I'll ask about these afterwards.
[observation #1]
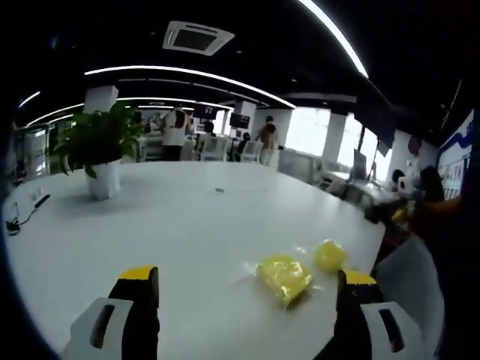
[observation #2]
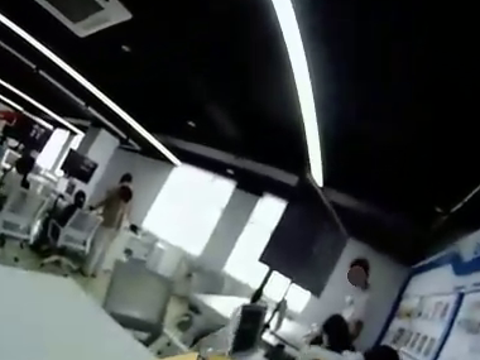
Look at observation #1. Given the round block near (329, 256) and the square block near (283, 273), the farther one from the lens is the round block.
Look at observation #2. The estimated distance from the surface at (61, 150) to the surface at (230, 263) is 5168 mm.
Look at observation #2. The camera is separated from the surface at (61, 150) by 5851 mm.
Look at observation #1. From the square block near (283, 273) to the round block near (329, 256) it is 130 mm.
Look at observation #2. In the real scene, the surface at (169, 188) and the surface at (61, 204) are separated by 3082 mm, point to point.
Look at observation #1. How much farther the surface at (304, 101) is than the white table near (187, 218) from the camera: 4295 mm.
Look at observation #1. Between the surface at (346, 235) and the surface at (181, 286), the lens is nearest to the surface at (181, 286).
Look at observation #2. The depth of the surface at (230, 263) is 4960 mm.
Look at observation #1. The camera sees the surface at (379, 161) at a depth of 3140 mm.
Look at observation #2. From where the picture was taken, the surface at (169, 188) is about 5988 mm away.
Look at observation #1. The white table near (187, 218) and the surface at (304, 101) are 5934 mm apart.
